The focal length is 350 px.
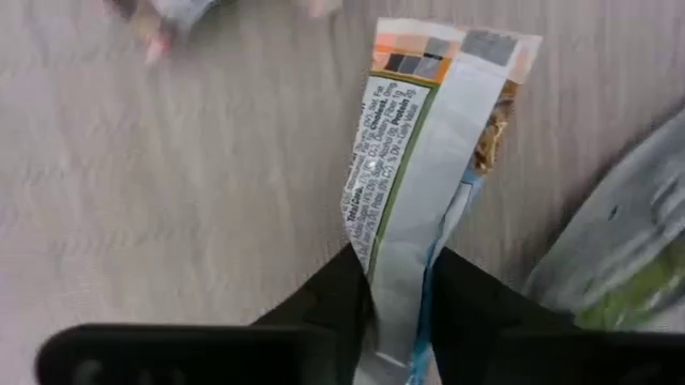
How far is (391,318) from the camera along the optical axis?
8.8 centimetres

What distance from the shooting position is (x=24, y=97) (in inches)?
3.95

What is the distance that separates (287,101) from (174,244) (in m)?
0.059

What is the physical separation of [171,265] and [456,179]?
0.093 metres

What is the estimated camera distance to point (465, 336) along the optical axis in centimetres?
6.6

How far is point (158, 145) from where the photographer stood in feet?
0.343

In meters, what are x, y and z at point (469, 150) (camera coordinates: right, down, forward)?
(0.029, -0.011, 0.081)

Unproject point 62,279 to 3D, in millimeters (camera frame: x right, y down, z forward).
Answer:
(-93, 27, 113)

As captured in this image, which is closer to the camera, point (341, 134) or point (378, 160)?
point (378, 160)

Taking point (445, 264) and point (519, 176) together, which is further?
point (519, 176)

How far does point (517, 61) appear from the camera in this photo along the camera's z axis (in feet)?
0.262

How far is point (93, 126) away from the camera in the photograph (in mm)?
103

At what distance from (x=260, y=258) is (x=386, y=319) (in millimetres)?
48

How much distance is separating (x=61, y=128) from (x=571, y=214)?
161mm

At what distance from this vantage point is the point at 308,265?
11.5cm

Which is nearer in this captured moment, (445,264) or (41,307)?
(445,264)

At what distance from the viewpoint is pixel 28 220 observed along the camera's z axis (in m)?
0.108
